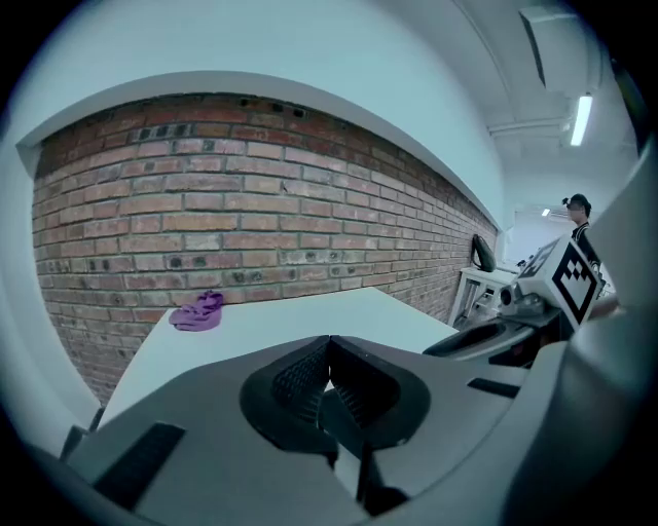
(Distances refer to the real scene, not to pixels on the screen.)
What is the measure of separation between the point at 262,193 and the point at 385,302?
574mm

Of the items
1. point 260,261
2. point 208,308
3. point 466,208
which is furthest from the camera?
point 466,208

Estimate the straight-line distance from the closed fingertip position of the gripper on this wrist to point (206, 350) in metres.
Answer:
0.33

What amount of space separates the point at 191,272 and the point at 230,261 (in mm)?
130

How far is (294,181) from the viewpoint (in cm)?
47.3

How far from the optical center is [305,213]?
0.51 metres

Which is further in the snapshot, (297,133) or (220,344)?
(297,133)

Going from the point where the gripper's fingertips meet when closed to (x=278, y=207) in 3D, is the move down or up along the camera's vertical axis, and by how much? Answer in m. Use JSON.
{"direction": "up", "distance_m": 0.231}

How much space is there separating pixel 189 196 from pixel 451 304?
2155 millimetres

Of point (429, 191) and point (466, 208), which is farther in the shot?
point (466, 208)

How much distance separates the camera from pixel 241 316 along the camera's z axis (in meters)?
0.40

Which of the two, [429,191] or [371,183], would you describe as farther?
[429,191]

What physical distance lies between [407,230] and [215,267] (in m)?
0.88

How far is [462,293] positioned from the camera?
127.8 centimetres

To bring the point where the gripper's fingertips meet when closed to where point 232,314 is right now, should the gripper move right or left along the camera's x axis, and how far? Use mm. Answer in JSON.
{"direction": "left", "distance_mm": 284}

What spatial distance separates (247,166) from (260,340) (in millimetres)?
488

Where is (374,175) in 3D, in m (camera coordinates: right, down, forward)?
(0.211, -0.383, 0.610)

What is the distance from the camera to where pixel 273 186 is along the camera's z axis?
448mm

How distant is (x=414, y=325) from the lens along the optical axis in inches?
16.34

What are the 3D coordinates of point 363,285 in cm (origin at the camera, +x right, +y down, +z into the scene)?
(17.0, 10.5, 69.8)

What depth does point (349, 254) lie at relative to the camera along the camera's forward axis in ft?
2.06

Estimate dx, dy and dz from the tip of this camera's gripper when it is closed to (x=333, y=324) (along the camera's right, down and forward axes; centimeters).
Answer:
(1.2, 12.0, 30.6)

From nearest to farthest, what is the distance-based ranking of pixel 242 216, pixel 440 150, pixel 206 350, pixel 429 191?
pixel 206 350 → pixel 242 216 → pixel 440 150 → pixel 429 191

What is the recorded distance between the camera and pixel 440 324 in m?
0.41

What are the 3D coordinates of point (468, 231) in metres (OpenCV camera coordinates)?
(1.479, -0.322, 1.271)

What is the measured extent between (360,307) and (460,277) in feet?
5.10

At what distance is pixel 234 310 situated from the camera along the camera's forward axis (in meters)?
0.43
